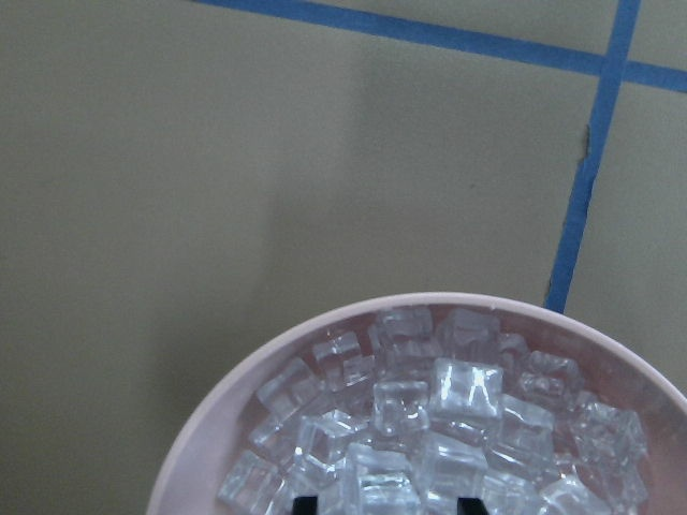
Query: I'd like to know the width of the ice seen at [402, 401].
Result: 2.1 centimetres
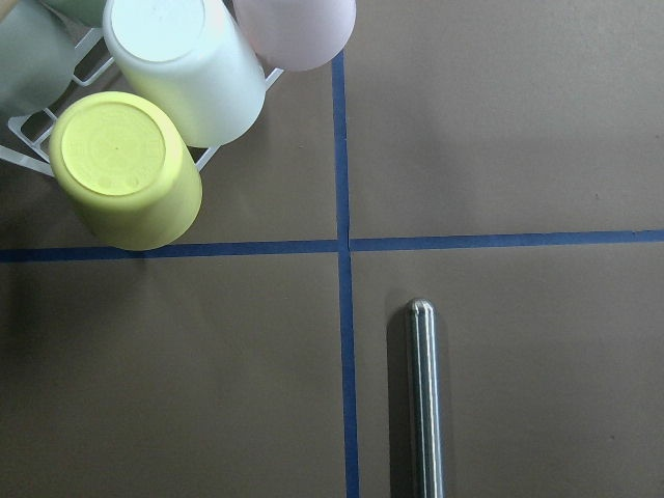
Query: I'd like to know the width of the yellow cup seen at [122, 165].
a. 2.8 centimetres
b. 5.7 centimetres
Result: b.
